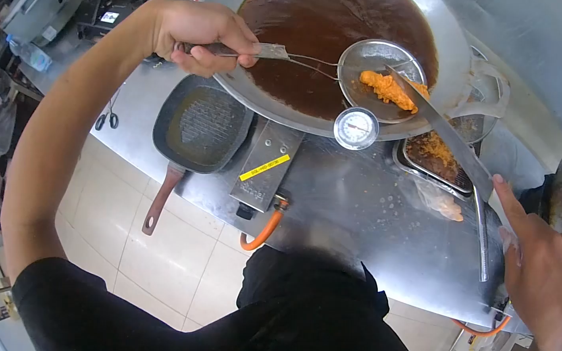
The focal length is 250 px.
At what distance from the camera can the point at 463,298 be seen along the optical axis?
0.541 meters

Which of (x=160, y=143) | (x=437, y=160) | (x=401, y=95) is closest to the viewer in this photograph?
(x=401, y=95)

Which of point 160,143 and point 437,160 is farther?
point 160,143

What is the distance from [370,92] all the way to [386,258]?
16.47 inches

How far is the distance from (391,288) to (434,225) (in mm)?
211

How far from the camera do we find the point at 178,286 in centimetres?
141.0

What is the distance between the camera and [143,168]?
22.84 inches

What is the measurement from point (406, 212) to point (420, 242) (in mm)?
97

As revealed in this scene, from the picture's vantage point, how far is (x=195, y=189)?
586 mm

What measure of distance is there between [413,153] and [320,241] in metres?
0.321

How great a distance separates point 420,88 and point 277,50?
21.6 cm

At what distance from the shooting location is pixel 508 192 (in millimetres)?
154

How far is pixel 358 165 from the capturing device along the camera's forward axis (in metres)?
0.580

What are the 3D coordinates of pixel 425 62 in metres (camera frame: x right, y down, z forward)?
(0.271, -0.222, 0.372)

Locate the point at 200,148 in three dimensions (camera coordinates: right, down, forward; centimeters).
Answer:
(-20.5, -6.7, 59.3)

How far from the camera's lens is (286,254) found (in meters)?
0.543

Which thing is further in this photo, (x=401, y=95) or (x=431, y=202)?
(x=431, y=202)

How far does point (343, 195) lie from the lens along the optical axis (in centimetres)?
57.6

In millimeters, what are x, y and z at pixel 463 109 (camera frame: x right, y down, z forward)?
(271, -103, 283)

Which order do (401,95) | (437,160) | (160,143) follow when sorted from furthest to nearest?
(160,143)
(437,160)
(401,95)

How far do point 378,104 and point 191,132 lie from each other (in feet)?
1.493

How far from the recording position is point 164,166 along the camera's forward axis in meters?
0.566
